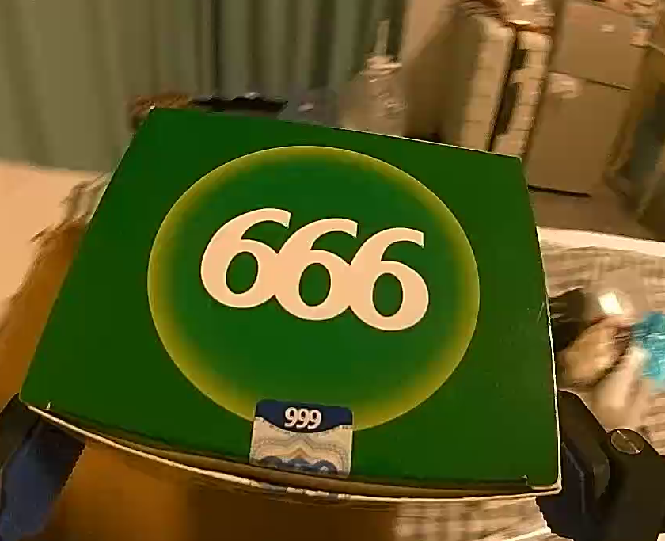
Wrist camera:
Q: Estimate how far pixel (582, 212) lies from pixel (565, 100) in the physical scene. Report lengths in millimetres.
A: roughly 468 mm
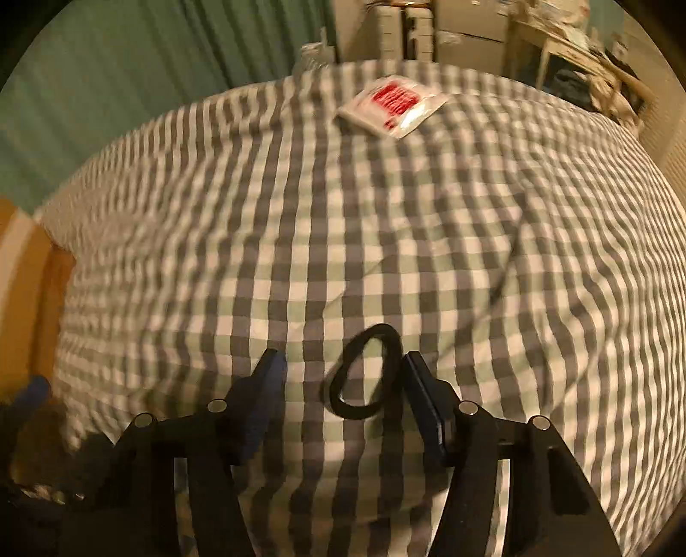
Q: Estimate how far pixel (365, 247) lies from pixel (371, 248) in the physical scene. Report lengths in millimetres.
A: roughly 3 mm
